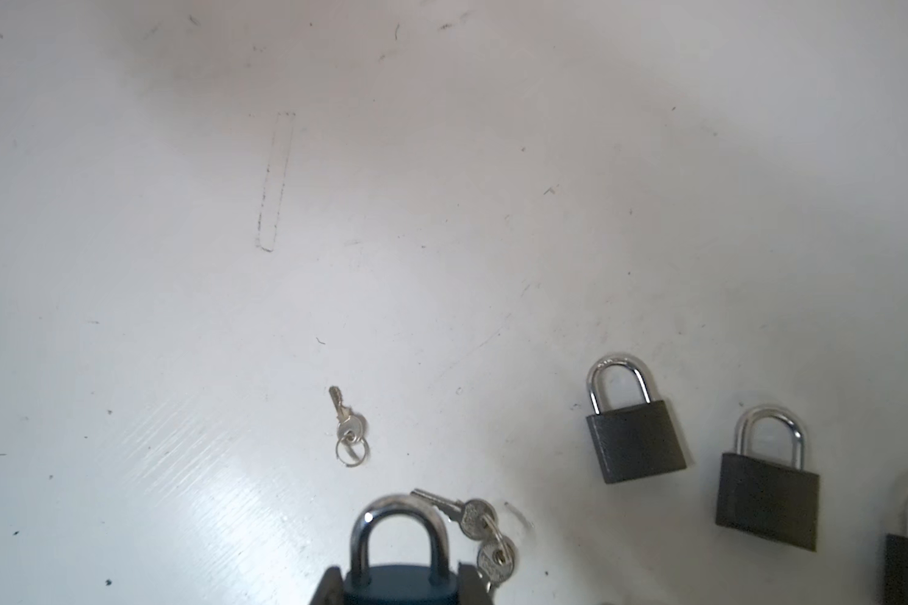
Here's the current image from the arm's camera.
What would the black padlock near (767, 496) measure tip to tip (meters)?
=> 0.053 meters
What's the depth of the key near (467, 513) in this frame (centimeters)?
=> 18.7 centimeters
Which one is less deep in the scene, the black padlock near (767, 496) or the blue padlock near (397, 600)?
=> the blue padlock
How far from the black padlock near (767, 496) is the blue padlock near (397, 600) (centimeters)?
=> 17.1 centimeters
